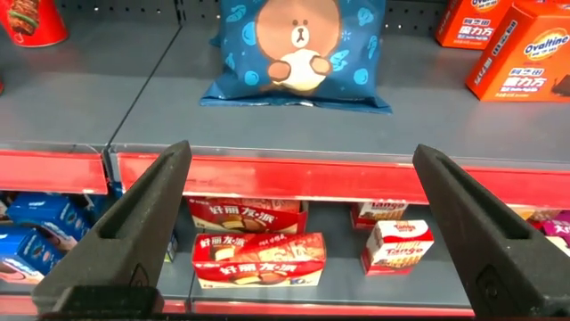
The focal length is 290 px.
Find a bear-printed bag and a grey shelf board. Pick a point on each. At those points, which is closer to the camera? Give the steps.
Bear-printed bag: at (299, 45), depth ≈ 29.0 cm
Grey shelf board: at (430, 288), depth ≈ 59.8 cm
Depths: 29.0 < 59.8
Closer: bear-printed bag
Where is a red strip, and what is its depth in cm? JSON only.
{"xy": [244, 176], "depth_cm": 27.7}
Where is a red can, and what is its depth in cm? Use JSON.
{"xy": [30, 18], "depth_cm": 37.5}
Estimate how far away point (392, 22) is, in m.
0.472
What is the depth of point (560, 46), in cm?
30.4
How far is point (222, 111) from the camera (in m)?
0.317
